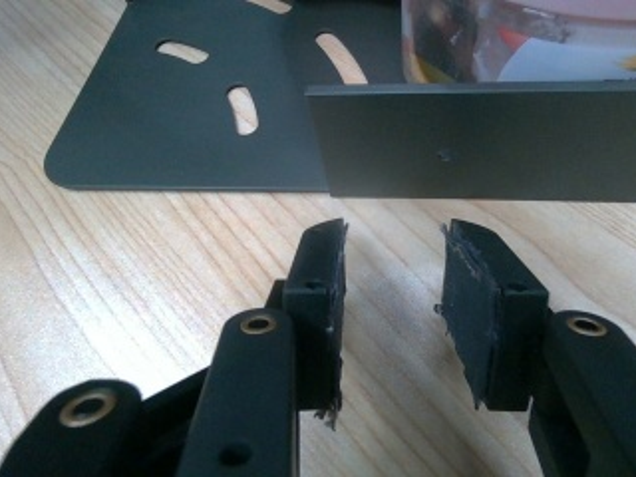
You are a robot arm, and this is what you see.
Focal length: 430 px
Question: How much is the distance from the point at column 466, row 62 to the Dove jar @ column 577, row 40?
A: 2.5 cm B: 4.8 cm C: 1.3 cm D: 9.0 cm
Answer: A

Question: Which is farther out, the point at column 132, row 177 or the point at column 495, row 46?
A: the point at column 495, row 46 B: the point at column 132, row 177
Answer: B

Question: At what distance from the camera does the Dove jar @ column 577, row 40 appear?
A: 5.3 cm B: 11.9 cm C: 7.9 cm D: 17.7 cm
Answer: C

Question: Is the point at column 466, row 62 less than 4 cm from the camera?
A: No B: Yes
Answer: A

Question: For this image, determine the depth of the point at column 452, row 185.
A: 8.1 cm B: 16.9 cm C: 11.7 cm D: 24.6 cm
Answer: C

